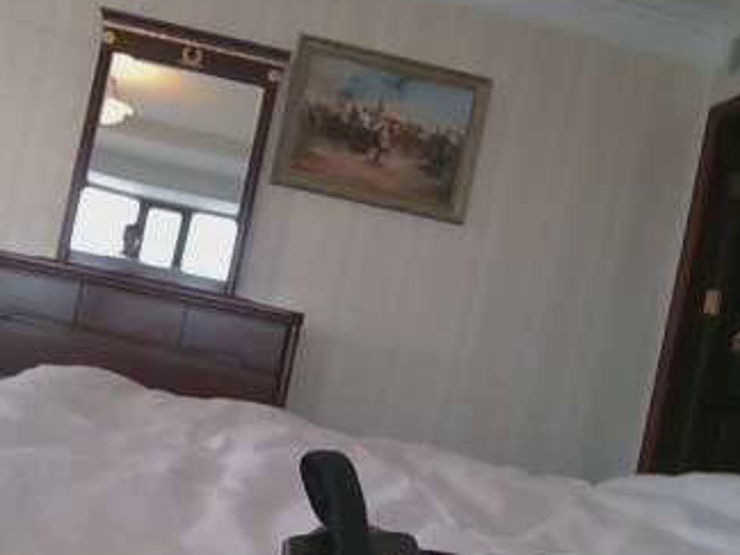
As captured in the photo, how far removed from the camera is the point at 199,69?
351.7 centimetres

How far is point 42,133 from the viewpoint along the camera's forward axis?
11.257ft

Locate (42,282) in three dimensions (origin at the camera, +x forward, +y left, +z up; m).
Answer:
(2.940, 1.095, -0.014)

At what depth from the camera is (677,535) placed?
3.477 ft

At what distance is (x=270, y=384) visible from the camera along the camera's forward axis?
306.7cm

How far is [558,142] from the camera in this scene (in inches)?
151.99

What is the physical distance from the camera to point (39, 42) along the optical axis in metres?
3.453

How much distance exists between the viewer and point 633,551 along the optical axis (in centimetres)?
83.1

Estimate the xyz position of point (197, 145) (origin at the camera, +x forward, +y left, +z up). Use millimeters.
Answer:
(3521, 676, 515)

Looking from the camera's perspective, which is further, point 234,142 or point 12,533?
point 234,142

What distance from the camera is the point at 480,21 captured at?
3824 millimetres

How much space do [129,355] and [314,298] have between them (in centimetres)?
88.2

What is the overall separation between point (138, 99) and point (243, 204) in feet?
1.872

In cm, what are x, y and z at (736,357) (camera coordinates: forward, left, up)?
(371.8, -145.9, -32.5)

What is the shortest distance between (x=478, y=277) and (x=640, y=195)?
788 millimetres

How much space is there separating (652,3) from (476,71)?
0.824 metres

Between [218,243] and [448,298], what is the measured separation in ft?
3.152

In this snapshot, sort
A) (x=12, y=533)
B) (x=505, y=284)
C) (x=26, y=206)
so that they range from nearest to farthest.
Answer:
(x=12, y=533)
(x=26, y=206)
(x=505, y=284)

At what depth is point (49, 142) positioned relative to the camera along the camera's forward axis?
11.269 feet

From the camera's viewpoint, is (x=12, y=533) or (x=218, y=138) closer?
(x=12, y=533)

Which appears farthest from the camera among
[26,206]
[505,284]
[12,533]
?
[505,284]

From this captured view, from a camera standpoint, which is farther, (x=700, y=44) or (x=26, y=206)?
(x=700, y=44)

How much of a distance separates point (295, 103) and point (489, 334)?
121.9 cm
